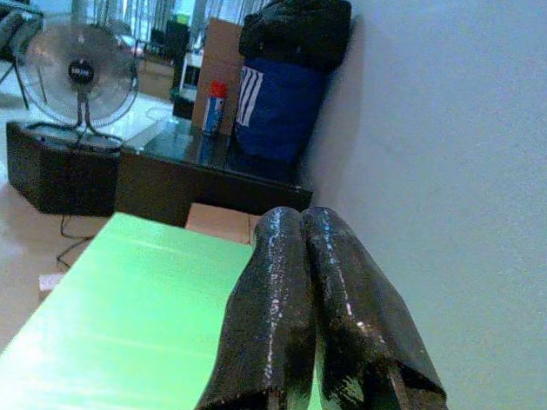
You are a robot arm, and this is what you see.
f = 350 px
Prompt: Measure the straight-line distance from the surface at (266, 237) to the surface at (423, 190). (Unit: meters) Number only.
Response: 0.45

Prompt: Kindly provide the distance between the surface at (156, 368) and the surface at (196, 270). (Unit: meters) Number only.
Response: 0.17

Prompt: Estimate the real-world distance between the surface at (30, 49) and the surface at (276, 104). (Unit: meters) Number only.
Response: 0.95

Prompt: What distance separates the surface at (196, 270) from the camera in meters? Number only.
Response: 0.50

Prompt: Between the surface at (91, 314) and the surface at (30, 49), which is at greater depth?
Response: surface at (30, 49)

